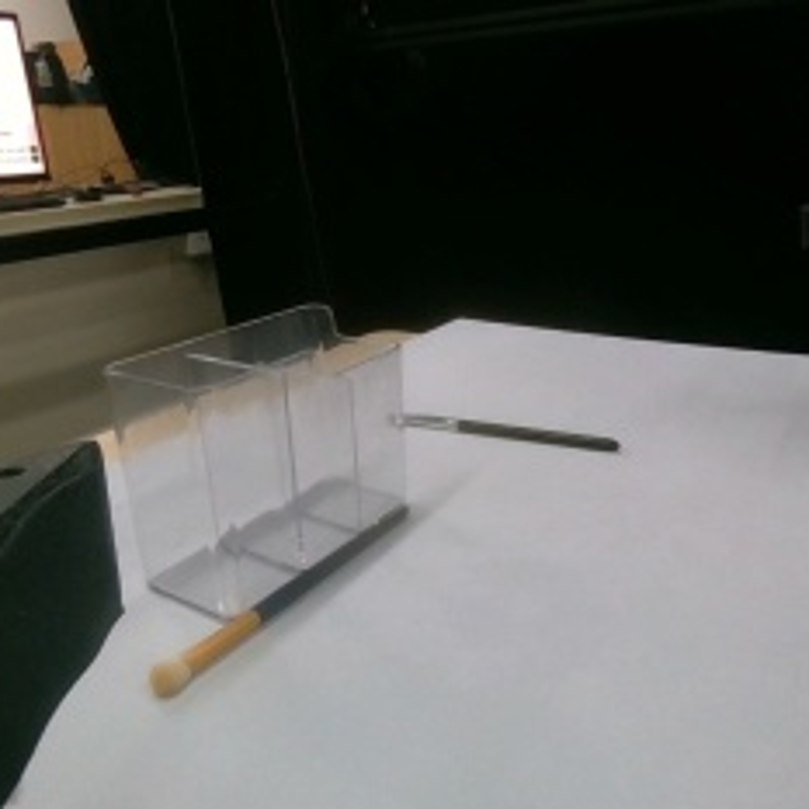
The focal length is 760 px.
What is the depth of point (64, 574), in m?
0.08
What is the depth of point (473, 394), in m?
0.55
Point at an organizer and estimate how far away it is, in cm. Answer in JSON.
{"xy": [255, 407], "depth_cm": 29.1}
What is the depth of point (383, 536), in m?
0.36
